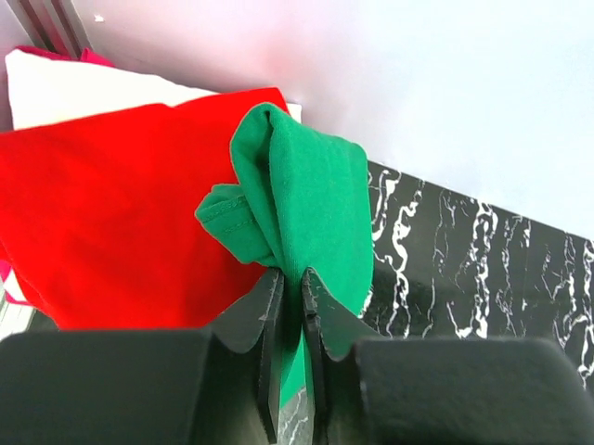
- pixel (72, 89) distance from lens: 11 in
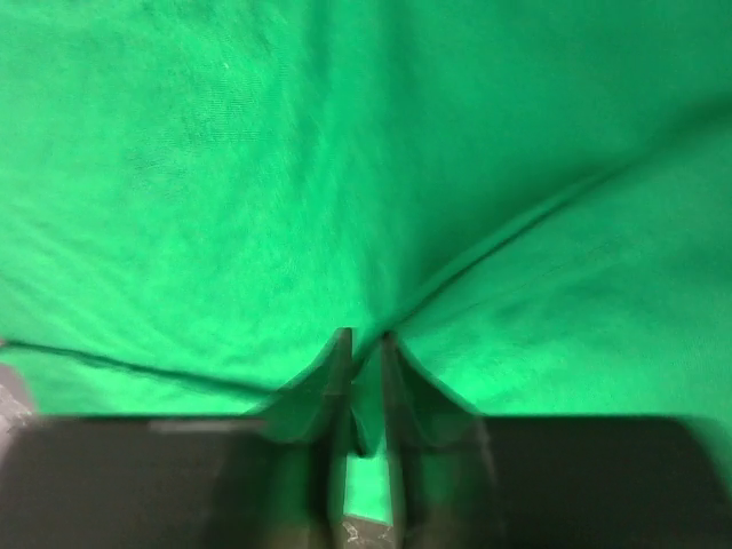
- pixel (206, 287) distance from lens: 8 in
